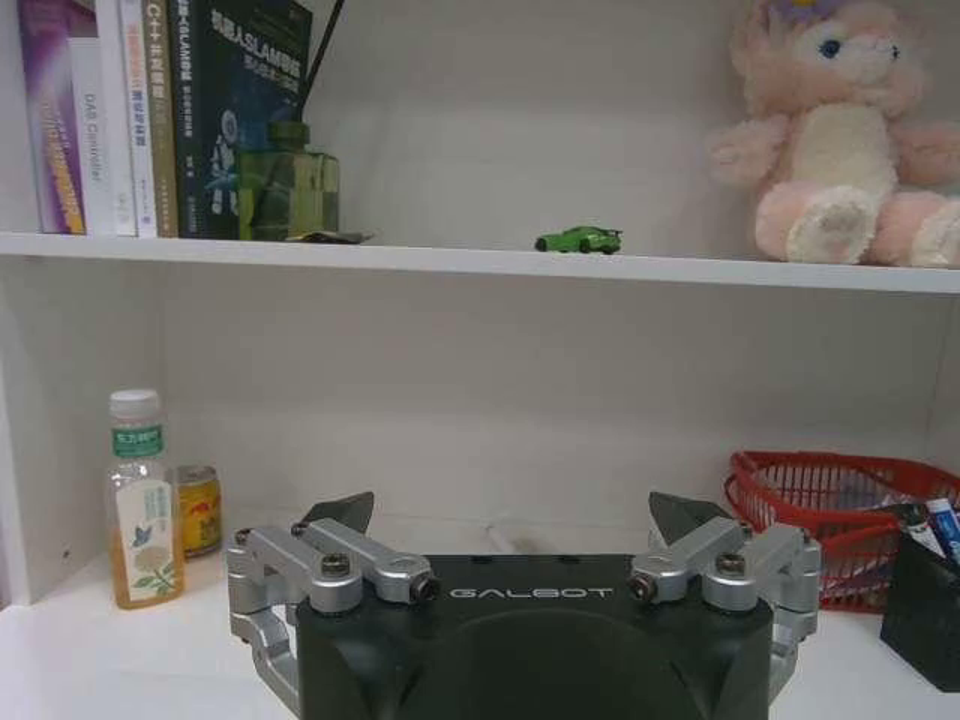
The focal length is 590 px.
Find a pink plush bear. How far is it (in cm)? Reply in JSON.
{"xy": [831, 71], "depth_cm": 54.3}
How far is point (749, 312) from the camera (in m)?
0.707
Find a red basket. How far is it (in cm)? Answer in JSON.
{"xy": [812, 491], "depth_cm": 73.0}
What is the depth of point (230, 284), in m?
0.731
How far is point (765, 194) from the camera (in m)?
0.566
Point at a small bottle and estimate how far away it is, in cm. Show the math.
Pixel: (141, 488)
Edges: (130, 390), (151, 605)
Size in the image = √((151 − 130)² + (605 − 390)²) = 216 px
Physical size ≈ 20.7 cm
Distance = focal length × physical size / size in the image = 590 × 20.7 / 216 = 56.5 cm
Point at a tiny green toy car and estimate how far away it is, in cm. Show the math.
Pixel: (585, 240)
Edges: (537, 238), (620, 241)
Size in the image = √((620 − 537)² + (241 − 238)²) = 83 px
Physical size ≈ 7.6 cm
Distance = focal length × physical size / size in the image = 590 × 7.6 / 83 = 54.0 cm
